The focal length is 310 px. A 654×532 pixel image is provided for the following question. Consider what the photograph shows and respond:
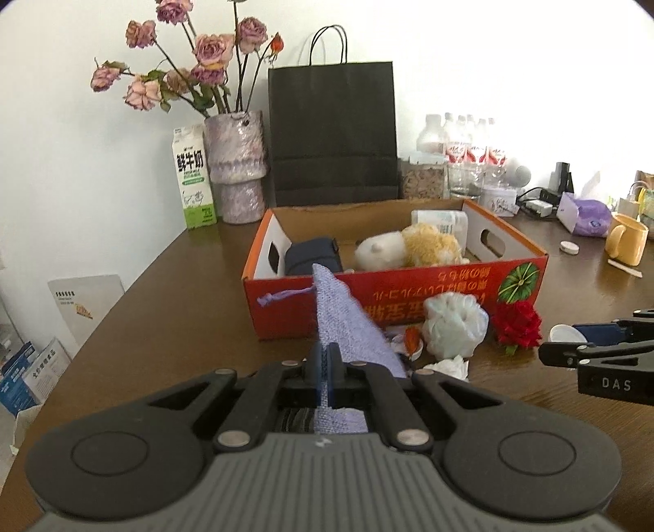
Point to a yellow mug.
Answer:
[627,243]

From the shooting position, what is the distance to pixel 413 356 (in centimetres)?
25.6

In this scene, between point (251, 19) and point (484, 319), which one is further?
point (251, 19)

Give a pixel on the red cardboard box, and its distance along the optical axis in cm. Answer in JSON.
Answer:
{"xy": [402, 294], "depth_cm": 28.2}

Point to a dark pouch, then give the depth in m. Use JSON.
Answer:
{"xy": [313, 255], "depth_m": 0.383}

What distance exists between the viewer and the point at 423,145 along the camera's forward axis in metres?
0.666

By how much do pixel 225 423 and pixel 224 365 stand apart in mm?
230

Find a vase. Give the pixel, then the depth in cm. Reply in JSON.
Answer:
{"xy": [237, 163], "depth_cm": 57.2}

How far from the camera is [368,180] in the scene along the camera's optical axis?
1.968ft

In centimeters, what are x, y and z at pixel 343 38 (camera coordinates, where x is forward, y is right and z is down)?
(54.3, 4.5, -53.8)

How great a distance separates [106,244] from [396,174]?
0.859 metres

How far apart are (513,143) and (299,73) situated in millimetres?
573

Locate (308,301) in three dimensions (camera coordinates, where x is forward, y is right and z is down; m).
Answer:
(0.280, -0.014, 0.025)

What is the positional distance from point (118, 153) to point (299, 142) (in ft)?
1.729

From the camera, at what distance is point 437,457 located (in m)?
0.053

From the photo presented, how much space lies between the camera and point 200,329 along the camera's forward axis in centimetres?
32.7

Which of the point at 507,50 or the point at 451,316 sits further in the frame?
the point at 507,50

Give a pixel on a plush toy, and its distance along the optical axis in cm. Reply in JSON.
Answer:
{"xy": [413, 247], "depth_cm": 36.7}

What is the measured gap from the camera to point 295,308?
283 mm

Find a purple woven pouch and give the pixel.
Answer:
[347, 327]

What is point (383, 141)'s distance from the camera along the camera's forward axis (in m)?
0.560

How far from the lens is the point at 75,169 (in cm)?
65.8

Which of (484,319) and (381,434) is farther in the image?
(484,319)
